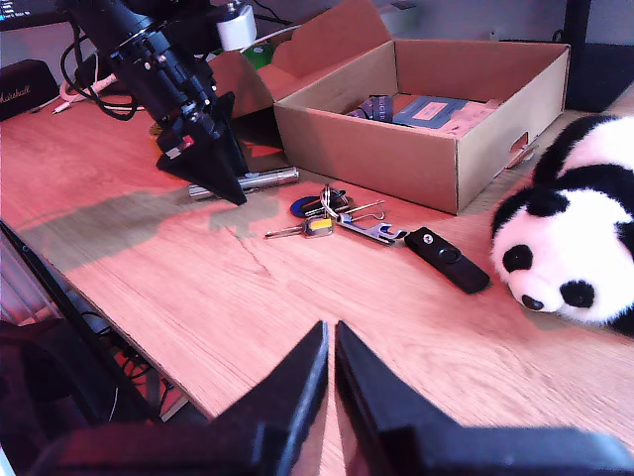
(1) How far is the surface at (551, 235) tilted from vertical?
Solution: 44°
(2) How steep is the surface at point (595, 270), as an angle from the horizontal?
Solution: 65°
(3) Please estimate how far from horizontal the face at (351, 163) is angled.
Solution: 89°
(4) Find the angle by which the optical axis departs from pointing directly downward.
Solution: 53°
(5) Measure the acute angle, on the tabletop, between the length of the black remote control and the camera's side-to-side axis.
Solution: 61°
